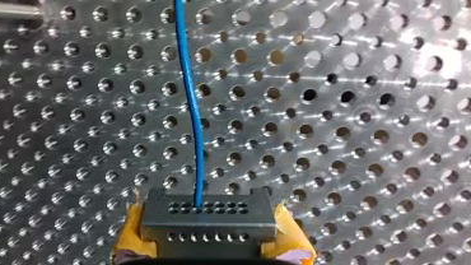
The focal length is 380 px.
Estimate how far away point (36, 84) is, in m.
0.241
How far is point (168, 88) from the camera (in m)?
0.230
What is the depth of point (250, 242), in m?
0.126
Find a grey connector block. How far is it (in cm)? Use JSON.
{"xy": [222, 229], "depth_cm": 12.4}
